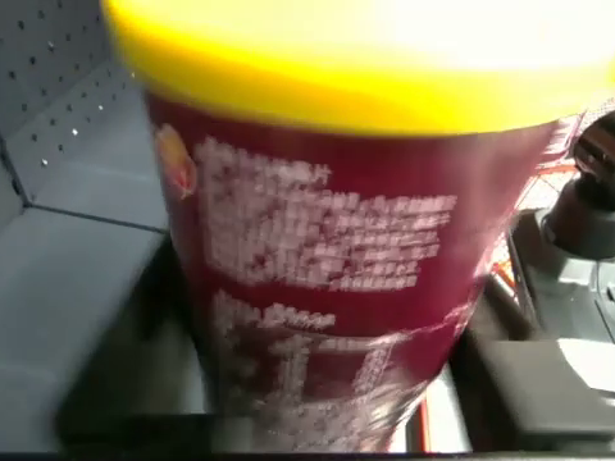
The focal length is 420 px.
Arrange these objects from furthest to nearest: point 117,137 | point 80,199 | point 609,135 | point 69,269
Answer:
point 609,135 → point 117,137 → point 80,199 → point 69,269

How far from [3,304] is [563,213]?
54.4cm

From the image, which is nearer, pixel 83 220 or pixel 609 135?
pixel 83 220

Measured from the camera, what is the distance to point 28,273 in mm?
243

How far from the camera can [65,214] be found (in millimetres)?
283

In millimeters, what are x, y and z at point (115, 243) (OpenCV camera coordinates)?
(-128, 9, 268)

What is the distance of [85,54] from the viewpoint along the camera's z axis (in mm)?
342

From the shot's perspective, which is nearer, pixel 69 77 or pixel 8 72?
pixel 8 72

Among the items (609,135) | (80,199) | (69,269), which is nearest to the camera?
(69,269)

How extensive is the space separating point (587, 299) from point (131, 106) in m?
0.512

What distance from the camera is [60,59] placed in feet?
1.027

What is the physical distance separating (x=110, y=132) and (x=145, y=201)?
0.335ft

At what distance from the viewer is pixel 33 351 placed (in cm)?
20.6

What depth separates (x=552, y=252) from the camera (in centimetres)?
50.6

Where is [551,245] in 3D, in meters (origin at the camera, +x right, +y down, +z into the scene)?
(0.284, 0.018, 0.511)

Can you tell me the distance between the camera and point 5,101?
26.5cm

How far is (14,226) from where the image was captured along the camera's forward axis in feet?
0.897

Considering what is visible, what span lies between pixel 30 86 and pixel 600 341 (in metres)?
0.547

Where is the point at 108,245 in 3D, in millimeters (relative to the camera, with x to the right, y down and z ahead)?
(-132, 10, 266)

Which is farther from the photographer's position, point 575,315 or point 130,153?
point 575,315

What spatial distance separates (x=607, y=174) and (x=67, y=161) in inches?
20.17

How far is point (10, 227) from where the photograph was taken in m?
0.272

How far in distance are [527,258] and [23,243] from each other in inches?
20.22
